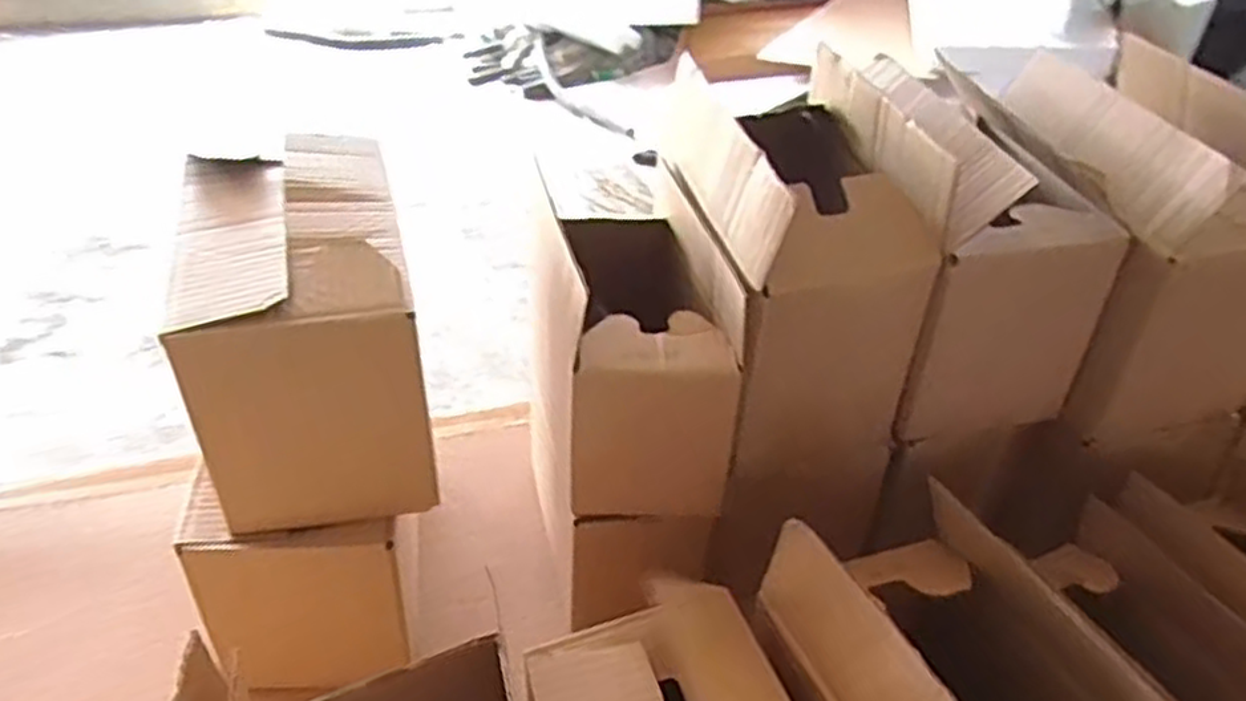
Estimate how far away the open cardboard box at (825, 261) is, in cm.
66.0
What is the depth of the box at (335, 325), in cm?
59.2
